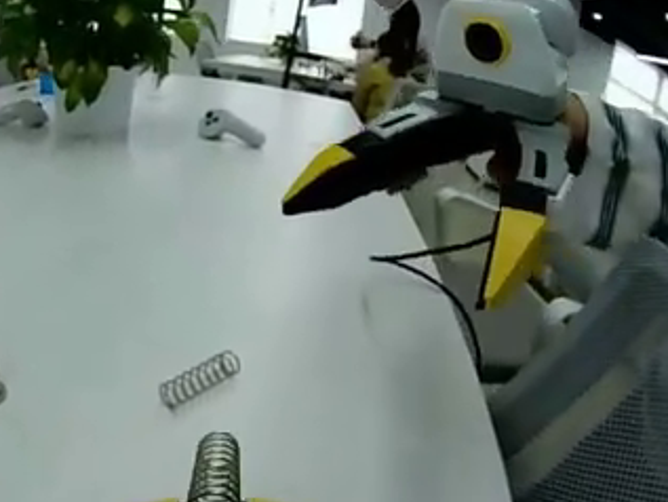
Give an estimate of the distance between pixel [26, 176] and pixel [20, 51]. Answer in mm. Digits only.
288
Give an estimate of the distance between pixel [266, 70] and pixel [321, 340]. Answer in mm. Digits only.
3261
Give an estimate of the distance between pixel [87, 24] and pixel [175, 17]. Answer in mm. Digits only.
156
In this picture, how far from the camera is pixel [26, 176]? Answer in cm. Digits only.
47
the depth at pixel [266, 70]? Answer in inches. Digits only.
126
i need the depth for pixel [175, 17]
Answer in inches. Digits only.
26
